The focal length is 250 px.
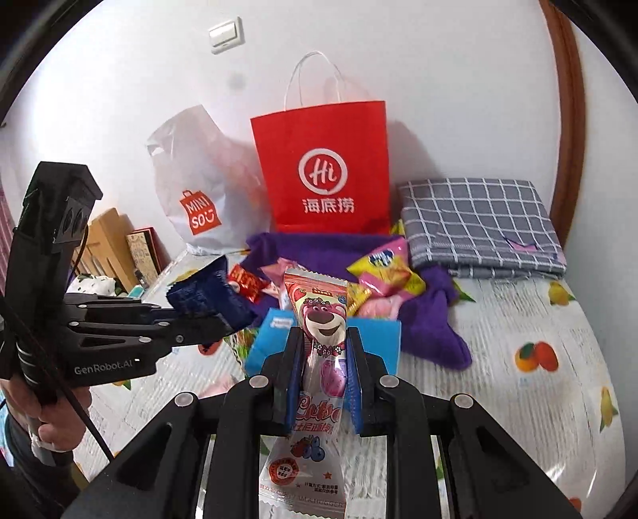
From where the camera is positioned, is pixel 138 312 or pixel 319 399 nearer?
pixel 319 399

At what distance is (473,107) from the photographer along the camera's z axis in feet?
1.17

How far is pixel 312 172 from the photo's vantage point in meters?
0.40

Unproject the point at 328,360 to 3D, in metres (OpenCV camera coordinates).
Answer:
(0.002, 0.038, 0.100)

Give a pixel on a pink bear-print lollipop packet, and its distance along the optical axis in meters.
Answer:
(320, 318), 0.112 meters

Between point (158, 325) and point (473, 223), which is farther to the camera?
point (473, 223)

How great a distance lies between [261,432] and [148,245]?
3.042 feet

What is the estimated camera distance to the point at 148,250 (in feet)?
2.41

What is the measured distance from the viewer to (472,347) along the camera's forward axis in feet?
0.87

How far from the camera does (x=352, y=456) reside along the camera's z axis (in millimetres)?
191

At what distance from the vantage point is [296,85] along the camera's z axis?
409mm

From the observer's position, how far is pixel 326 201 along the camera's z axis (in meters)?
0.43

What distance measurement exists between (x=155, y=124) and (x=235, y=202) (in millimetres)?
437

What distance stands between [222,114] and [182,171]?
211 millimetres

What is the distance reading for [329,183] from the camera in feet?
1.33

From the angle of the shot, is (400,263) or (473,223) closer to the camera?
(400,263)

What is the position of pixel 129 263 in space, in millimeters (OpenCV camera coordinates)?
(-792, -34, 771)

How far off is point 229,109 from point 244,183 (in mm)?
217
